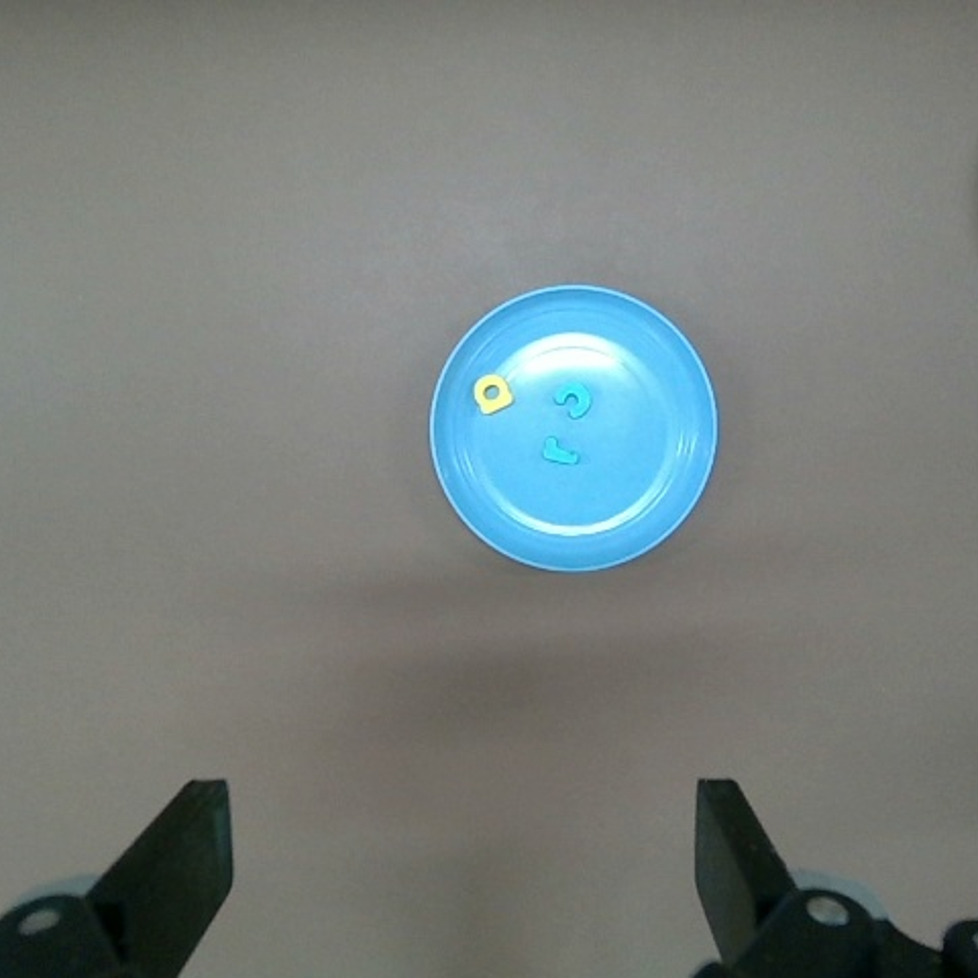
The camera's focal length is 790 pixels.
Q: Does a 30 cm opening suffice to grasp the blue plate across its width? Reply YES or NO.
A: YES
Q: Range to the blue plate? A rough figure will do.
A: Approx. 57 cm
